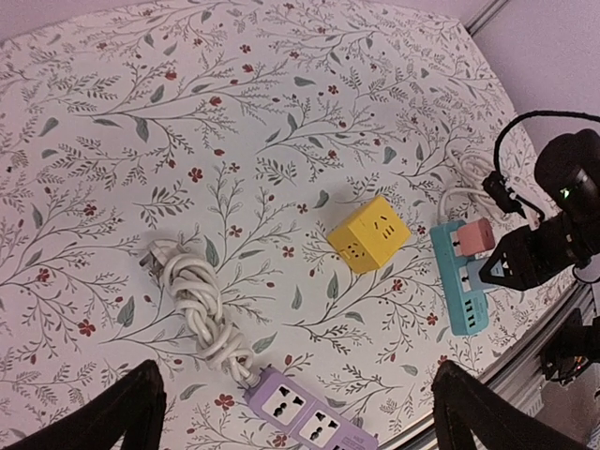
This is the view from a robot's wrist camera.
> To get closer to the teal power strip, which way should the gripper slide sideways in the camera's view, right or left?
Right.
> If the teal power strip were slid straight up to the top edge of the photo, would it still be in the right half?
Yes.
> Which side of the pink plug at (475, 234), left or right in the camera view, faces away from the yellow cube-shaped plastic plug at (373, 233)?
Right.
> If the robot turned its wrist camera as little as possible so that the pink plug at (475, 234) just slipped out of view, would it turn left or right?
Left.
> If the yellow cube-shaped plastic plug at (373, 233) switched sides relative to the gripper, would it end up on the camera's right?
No.
